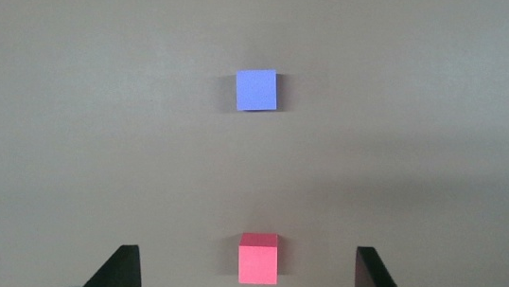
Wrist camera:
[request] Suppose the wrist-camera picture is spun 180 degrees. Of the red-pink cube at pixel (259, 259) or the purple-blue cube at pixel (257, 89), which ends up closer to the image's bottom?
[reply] The purple-blue cube.
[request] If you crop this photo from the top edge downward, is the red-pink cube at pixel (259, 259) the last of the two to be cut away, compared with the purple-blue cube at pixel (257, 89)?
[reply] Yes.
